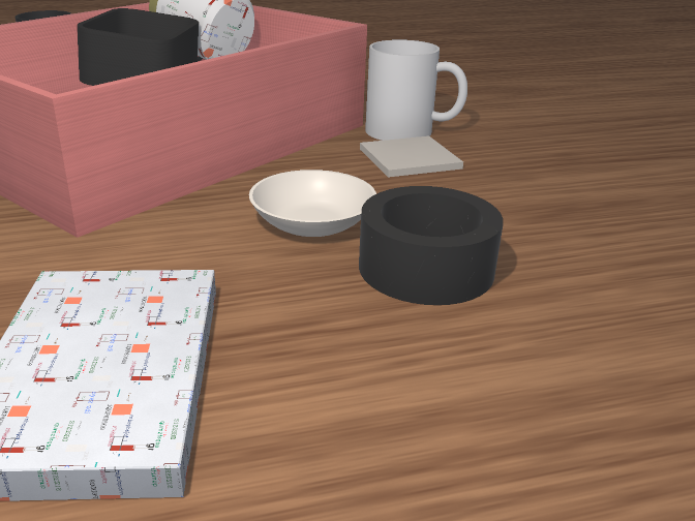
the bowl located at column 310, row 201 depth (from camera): 64.1 centimeters
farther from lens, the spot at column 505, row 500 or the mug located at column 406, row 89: The mug located at column 406, row 89
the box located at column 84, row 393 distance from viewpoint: 37.4 centimeters
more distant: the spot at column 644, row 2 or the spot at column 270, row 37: The spot at column 644, row 2
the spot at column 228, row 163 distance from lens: 69.1 centimeters
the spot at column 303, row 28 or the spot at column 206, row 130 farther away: The spot at column 303, row 28
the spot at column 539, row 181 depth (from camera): 71.4 centimeters
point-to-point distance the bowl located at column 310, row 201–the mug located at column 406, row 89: 21.5 centimeters
